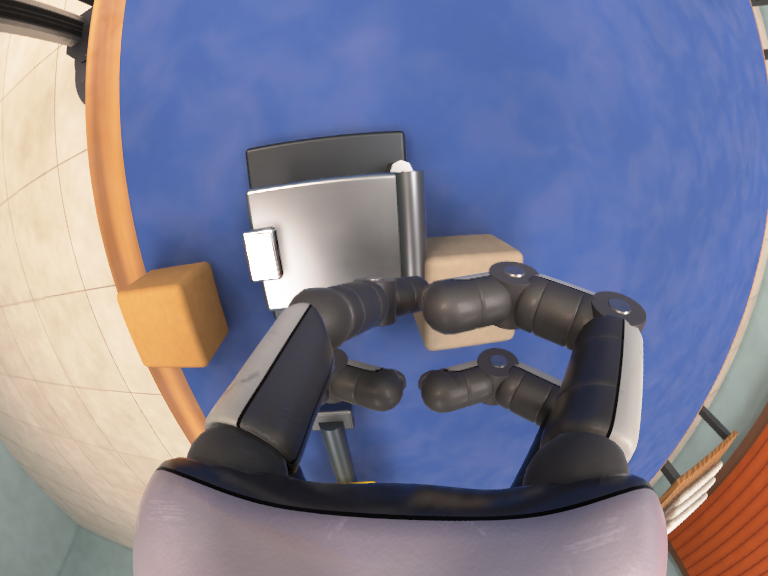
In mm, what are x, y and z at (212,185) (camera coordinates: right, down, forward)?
(-115, -69, 179)

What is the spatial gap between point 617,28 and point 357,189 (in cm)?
27.3

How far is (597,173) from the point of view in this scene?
0.196m

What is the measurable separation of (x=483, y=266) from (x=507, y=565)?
15.5 centimetres

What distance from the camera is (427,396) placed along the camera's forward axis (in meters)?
0.103

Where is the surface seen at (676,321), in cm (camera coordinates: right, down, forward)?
(37.1, 4.3, 27.0)

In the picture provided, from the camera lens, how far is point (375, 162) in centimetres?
17.7

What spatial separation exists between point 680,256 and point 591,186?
175 mm

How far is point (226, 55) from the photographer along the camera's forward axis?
145mm

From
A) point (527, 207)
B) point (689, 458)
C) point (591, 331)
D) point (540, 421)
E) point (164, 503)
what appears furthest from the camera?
point (689, 458)

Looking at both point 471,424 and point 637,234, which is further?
point 471,424

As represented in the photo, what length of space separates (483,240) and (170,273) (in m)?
0.209

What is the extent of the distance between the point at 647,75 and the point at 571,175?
0.146 meters

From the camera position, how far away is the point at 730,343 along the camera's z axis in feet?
1.067

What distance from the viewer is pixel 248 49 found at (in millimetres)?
146

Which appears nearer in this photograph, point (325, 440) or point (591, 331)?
point (591, 331)

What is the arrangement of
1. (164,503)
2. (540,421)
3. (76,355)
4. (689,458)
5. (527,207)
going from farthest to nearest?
(689,458) → (76,355) → (527,207) → (540,421) → (164,503)

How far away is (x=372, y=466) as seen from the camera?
0.298m

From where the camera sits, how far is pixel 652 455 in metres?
0.423

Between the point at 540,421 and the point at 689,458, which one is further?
the point at 689,458

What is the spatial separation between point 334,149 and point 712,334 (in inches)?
23.60

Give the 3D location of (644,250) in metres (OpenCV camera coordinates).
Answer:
(0.252, -0.036, 0.226)

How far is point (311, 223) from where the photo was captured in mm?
153
